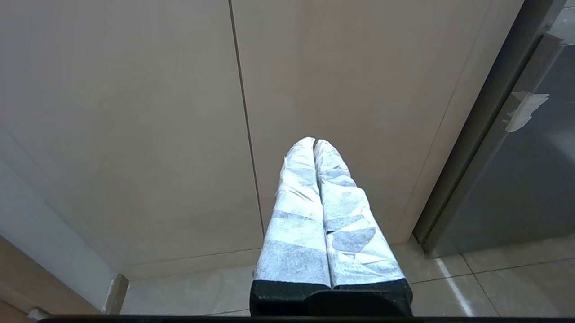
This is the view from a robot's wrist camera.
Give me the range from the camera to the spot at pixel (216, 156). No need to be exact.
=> About 31 inches
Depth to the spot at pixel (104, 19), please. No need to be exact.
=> About 21 inches
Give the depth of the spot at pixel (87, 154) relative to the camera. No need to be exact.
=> About 29 inches
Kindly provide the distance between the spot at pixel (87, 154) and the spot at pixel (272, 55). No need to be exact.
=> About 21 inches
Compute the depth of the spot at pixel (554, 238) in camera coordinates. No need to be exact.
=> About 47 inches
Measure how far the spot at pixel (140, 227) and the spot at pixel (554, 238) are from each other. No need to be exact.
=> About 63 inches
